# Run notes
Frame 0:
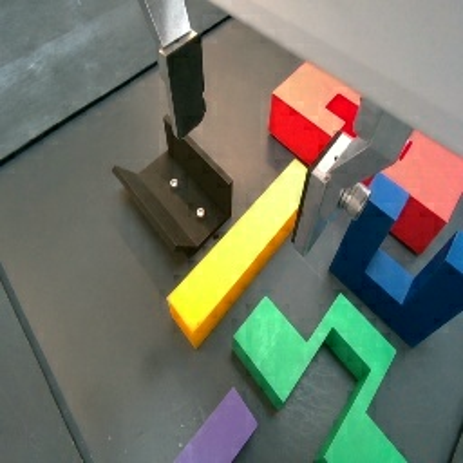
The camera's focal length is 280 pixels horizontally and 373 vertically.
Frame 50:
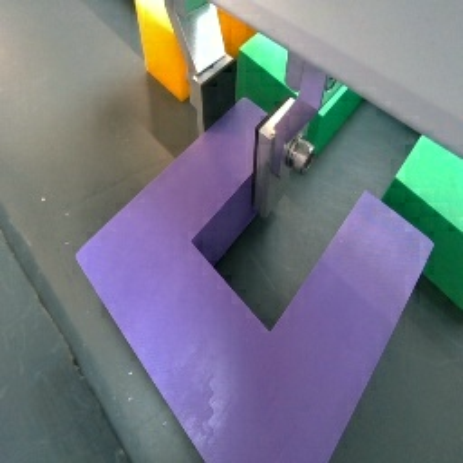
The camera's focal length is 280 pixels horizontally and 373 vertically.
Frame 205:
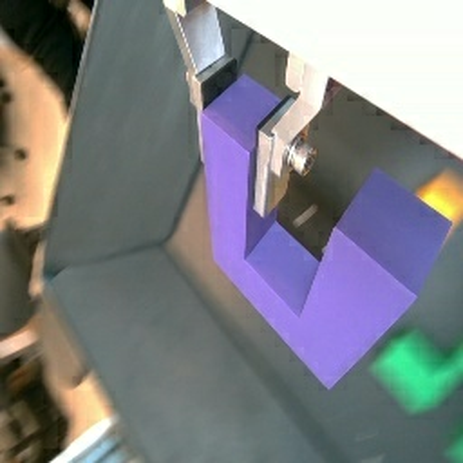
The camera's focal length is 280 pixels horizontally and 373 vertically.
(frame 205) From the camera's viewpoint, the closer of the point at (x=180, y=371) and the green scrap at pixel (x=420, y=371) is the green scrap at pixel (x=420, y=371).
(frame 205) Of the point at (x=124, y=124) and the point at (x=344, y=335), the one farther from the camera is the point at (x=124, y=124).
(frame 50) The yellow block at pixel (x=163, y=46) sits 0.172 meters from the camera.
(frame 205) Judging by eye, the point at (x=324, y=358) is 0.154 meters from the camera.
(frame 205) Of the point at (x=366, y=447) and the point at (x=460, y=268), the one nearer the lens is the point at (x=460, y=268).
